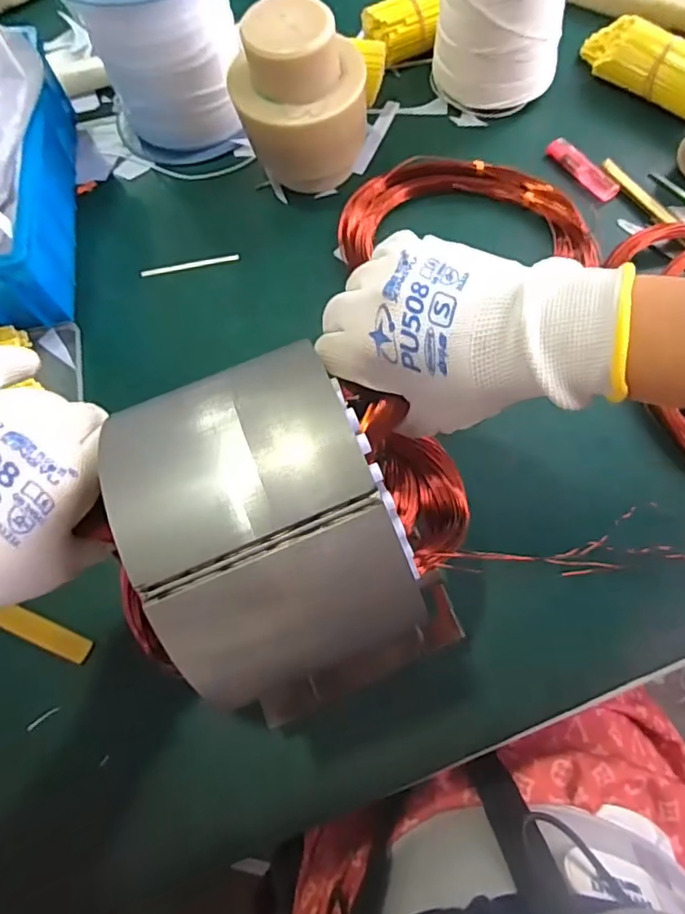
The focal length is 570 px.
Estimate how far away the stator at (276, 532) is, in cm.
28.3
